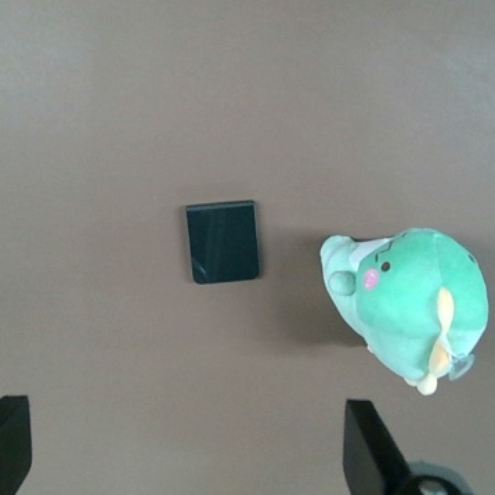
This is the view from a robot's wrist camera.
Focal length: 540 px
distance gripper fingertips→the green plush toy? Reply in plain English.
Straight-line range from the fingertips to the green plush toy: 11.3 inches.
